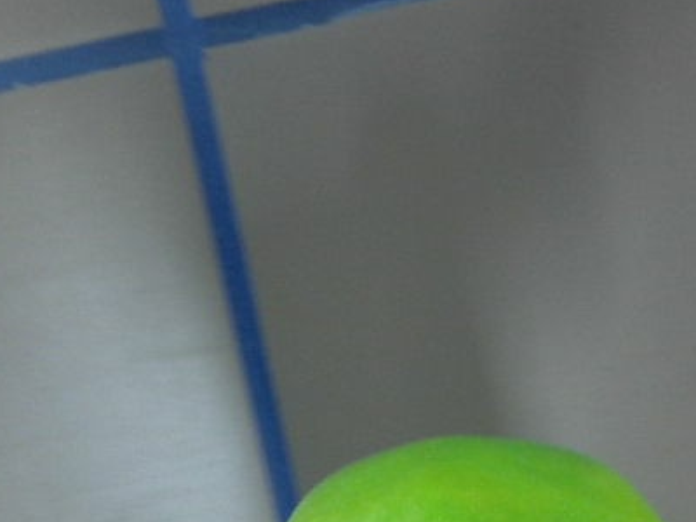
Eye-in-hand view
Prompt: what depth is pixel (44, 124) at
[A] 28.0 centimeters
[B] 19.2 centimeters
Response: [A]

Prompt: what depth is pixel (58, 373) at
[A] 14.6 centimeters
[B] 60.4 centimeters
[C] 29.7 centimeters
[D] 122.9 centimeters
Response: [C]

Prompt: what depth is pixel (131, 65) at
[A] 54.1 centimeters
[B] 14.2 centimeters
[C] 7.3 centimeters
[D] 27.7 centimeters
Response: [D]

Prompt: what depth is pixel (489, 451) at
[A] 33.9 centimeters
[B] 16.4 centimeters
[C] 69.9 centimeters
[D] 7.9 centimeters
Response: [B]

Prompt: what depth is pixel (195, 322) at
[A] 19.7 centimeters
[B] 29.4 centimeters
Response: [B]

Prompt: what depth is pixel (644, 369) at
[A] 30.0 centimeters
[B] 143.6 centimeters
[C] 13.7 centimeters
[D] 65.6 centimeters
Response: [A]

